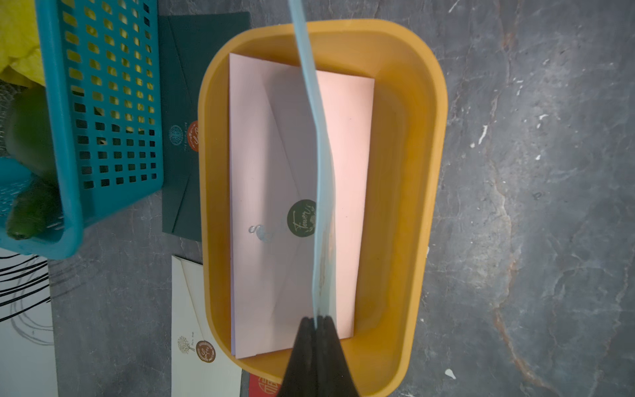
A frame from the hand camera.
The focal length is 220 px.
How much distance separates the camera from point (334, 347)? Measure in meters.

0.073 meters

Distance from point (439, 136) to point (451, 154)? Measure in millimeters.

71 millimeters

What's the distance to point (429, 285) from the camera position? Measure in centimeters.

20.4 centimeters

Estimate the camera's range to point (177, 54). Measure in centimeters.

22.6 centimeters

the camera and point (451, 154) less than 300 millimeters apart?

yes

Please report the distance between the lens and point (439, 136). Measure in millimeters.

125 millimeters

